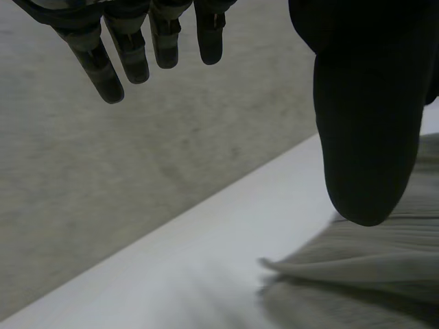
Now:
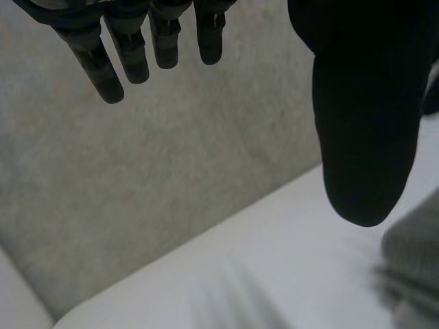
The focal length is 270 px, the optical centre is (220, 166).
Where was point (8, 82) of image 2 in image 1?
out of view
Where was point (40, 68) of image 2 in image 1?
out of view
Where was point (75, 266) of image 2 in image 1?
out of view
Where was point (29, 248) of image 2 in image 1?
out of view
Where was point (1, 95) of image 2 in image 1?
out of view
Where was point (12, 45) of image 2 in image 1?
out of view
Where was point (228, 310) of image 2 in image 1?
out of view
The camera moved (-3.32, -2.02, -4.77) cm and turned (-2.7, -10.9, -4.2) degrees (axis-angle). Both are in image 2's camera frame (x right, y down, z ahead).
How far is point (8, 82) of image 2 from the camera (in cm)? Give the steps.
In image 1: out of view, so can't triangulate
Depth by eye ≈ 53.3 cm
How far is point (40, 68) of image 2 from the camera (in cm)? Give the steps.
In image 1: out of view, so can't triangulate
Depth by eye ≈ 54.0 cm
